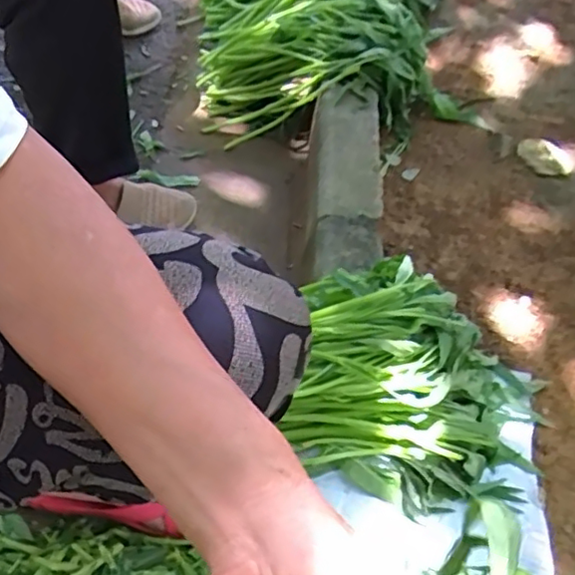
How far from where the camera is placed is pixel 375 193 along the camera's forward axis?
2.943 feet

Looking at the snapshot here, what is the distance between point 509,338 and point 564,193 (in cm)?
29.3

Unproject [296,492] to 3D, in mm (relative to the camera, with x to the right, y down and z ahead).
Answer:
(3, 80, 240)

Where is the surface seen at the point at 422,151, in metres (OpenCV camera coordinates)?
(0.211, -0.214, 1.056)

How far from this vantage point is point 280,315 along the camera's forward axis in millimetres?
340

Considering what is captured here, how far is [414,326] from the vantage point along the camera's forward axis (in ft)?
2.052

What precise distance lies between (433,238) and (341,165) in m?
0.176

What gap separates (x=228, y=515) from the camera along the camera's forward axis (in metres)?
0.240

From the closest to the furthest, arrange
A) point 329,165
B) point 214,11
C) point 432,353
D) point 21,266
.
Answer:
point 21,266
point 432,353
point 329,165
point 214,11

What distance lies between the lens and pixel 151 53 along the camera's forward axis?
1.174m

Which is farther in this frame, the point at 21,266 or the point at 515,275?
the point at 515,275

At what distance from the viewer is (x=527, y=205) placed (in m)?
1.038

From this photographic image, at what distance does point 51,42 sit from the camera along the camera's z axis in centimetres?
65.3

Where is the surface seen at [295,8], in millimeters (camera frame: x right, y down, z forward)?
(9, -443, 1050)

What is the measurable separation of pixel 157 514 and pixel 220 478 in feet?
1.505

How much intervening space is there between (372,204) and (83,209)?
0.631 meters

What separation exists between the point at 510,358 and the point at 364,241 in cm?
25.8

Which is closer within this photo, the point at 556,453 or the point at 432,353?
the point at 432,353

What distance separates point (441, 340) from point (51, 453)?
432 millimetres

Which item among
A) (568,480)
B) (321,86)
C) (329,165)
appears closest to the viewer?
(568,480)

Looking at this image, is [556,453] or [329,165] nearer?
[556,453]

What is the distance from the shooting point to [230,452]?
24.7cm

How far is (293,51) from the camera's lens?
103.3cm
